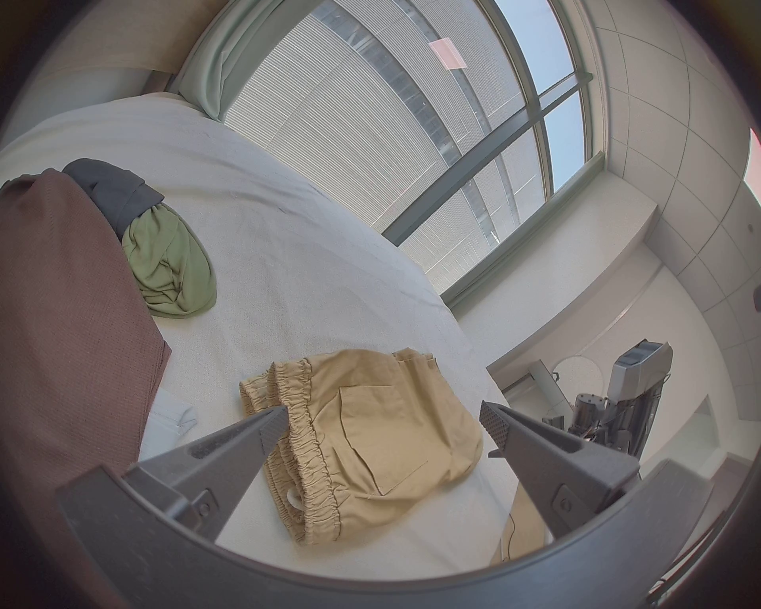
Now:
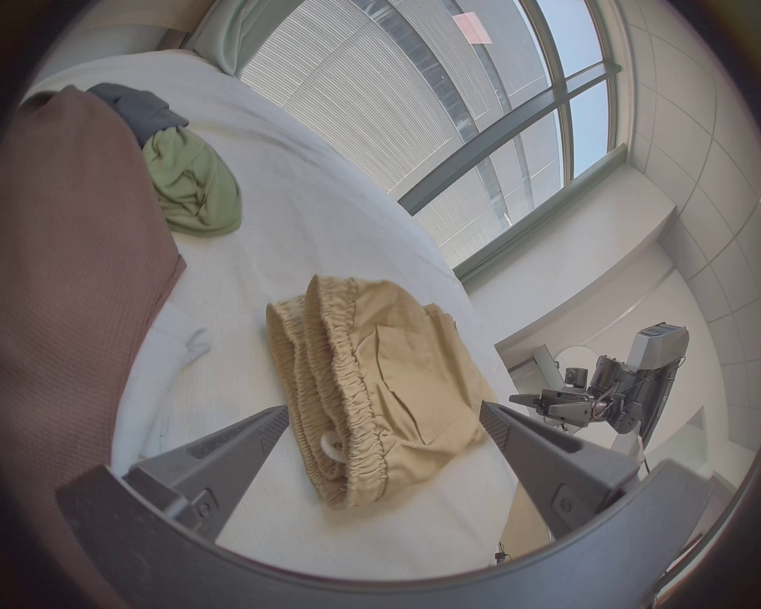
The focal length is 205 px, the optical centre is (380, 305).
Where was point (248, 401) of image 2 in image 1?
hidden
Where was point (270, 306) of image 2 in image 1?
[241, 384]
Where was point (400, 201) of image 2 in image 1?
[387, 230]
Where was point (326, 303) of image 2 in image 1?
[282, 387]
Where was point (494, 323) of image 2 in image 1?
[487, 344]
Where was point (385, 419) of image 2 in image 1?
[341, 476]
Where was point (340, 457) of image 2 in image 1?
[301, 507]
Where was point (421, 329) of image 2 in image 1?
[391, 380]
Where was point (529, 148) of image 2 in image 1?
[510, 166]
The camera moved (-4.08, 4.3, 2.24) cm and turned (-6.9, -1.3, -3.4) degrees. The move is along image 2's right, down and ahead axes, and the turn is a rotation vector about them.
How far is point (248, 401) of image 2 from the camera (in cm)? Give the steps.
Same point in image 1: hidden, so can't triangulate
Estimated depth ≈ 11.2 cm
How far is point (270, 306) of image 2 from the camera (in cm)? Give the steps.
Same point in image 1: (241, 384)
Lens distortion: too large to triangulate
Estimated depth ≈ 13.9 cm
